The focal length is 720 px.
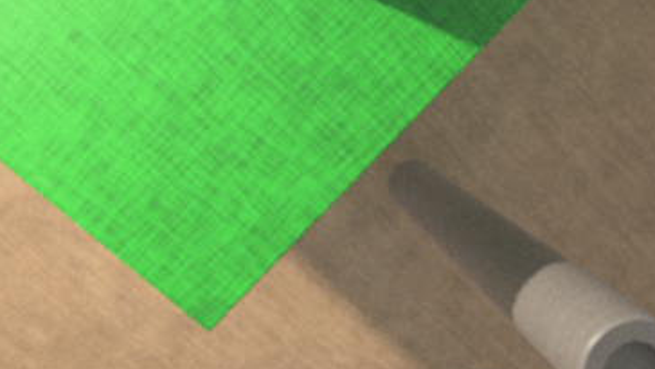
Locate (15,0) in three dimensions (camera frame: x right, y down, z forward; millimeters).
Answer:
(-210, -123, 491)

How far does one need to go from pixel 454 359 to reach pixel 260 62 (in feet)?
3.436

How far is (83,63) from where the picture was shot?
0.504m

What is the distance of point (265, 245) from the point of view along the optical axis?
0.544 metres

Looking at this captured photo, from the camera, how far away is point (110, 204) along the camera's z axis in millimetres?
525

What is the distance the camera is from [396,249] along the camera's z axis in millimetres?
1365

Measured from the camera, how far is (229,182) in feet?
1.744

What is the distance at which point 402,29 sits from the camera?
20.66 inches

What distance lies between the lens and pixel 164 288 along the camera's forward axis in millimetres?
541

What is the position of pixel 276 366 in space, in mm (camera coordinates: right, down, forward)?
(-99, 350, 1382)

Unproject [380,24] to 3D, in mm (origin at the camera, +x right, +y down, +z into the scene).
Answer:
(38, -115, 522)

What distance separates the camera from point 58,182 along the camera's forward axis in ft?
1.698

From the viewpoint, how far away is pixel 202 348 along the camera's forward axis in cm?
135.8
